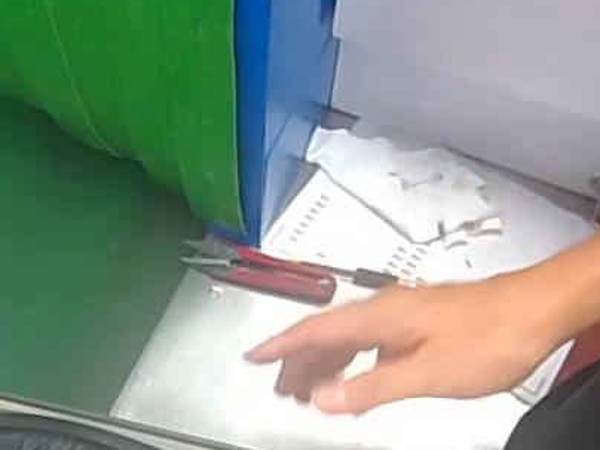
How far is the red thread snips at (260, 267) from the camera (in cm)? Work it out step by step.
Edge pixels: (188, 252), (335, 294)
True size ≈ 10.3 cm
Apparent size = sqrt((335 - 188)^2 + (294 - 252)^2) = 153 px
Focal length ≈ 880 px
Depth = focal length * true size / apparent size = 880 * 10.3 / 153 = 59.2 cm
